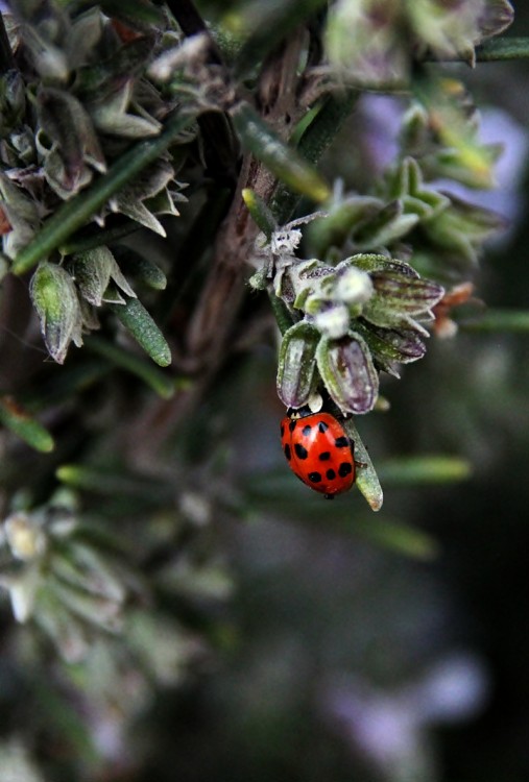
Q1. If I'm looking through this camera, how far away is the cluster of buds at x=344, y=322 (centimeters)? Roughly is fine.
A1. 9 cm.

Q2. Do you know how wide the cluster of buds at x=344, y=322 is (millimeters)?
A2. 12 mm.

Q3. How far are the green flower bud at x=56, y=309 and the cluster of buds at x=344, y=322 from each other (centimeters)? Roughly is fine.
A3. 2 cm.

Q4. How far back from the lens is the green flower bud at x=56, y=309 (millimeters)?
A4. 99 mm.

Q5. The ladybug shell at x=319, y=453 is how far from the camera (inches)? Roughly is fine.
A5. 4 in.

